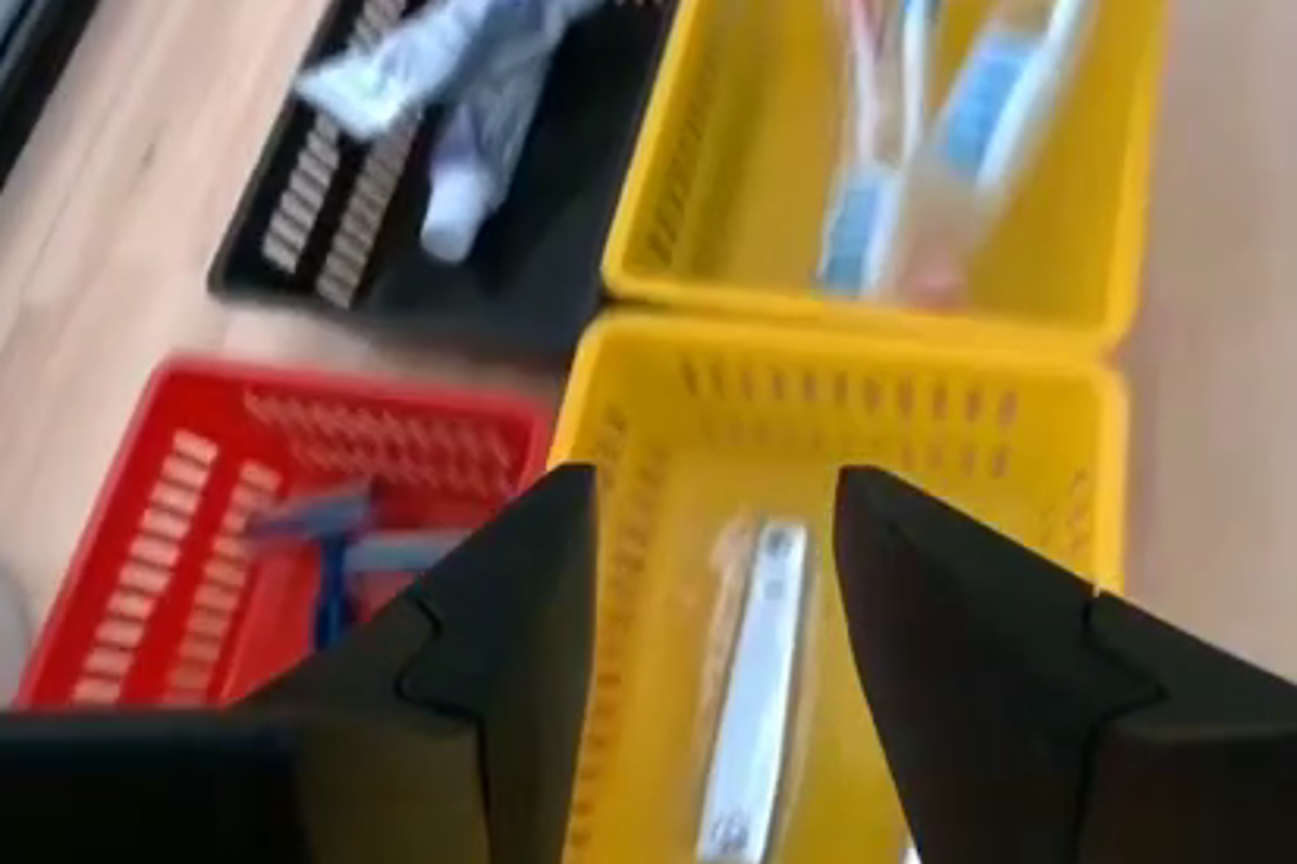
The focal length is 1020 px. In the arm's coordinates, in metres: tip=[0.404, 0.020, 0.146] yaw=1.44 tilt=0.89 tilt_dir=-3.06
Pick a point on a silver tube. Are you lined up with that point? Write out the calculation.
Silver tube: at (748, 683)
Spot straight below the gripper: (840, 731)
Error right in the image ~ -0.020 m
Error up in the image ~ 0.011 m
Image right, in the arm's axes = (cos(yaw), sin(yaw)) = (cos(1.44), sin(1.44)) = (0.130, 0.991)
Image up, in the arm's axes = (-sin(yaw), cos(yaw)) = (-0.991, 0.130)
Move = error right * image right + error up * image up = -0.020 * (0.130, 0.991) + 0.011 * (-0.991, 0.130) = (-0.014, -0.018) m
New position = tip + move = (0.404, 0.020) + (-0.014, -0.018) = (0.390, 0.002) m
Distance to move = sqrt((-0.014)**2 + (-0.018)**2) = 0.023 m
Lined up (within 0.02 m)? 0.023 >= 0.02, so no
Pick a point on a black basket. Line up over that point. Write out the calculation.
Black basket: at (450, 83)
Spot straight below the gripper: (840, 731)
Error right in the image ~ -0.089 m
Error up in the image ~ 0.172 m
Image right, in the arm's axes = (cos(yaw), sin(yaw)) = (cos(1.44), sin(1.44)) = (0.130, 0.991)
Image up, in the arm's axes = (-sin(yaw), cos(yaw)) = (-0.991, 0.130)
Move = error right * image right + error up * image up = -0.089 * (0.130, 0.991) + 0.172 * (-0.991, 0.130) = (-0.182, -0.066) m
New position = tip + move = (0.404, 0.020) + (-0.182, -0.066) = (0.222, -0.046) m
Distance to move = sqrt((-0.182)**2 + (-0.066)**2) = 0.194 m
Lined up already (within 0.02 m)? 0.194 >= 0.02, so no
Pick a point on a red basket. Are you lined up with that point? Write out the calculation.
Red basket: at (293, 538)
Spot straight below the gripper: (840, 731)
Error right in the image ~ -0.142 m
Error up in the image ~ 0.055 m
Image right, in the arm's axes = (cos(yaw), sin(yaw)) = (cos(1.44), sin(1.44)) = (0.130, 0.991)
Image up, in the arm's axes = (-sin(yaw), cos(yaw)) = (-0.991, 0.130)
Move = error right * image right + error up * image up = -0.142 * (0.130, 0.991) + 0.055 * (-0.991, 0.130) = (-0.073, -0.134) m
New position = tip + move = (0.404, 0.020) + (-0.073, -0.134) = (0.331, -0.114) m
Distance to move = sqrt((-0.073)**2 + (-0.134)**2) = 0.153 m
Lined up (within 0.02 m)? 0.153 >= 0.02, so no
